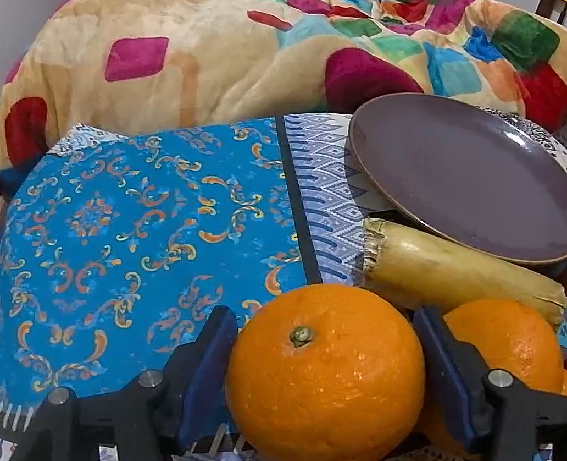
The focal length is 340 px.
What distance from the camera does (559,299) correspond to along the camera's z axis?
0.117m

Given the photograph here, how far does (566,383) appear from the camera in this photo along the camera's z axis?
0.095 meters

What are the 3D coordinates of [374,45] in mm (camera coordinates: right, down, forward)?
(144, -308, 485)

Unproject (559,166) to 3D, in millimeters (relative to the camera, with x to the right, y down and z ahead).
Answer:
(235, -56, 216)

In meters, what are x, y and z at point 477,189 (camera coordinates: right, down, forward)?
(0.137, -0.029, 0.211)

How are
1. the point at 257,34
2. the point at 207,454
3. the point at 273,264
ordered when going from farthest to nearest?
the point at 257,34, the point at 273,264, the point at 207,454

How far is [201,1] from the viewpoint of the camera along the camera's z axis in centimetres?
58.8

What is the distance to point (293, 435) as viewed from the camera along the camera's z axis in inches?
3.06

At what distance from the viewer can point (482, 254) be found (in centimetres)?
13.8

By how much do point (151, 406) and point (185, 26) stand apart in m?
0.525

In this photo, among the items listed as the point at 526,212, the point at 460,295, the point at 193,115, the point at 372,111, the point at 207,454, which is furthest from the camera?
the point at 193,115

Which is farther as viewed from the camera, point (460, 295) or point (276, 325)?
point (460, 295)

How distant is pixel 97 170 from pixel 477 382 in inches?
9.52

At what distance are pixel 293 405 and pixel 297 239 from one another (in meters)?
0.111

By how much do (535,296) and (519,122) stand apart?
252 mm

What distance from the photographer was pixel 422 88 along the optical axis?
426mm

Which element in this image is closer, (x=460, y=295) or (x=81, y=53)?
(x=460, y=295)

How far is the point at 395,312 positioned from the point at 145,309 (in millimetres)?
113

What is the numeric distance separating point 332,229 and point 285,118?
0.120 meters

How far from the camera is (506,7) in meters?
0.530

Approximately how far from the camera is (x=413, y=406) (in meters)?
0.082

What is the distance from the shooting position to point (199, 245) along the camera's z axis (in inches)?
6.82

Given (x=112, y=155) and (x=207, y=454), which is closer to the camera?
(x=207, y=454)
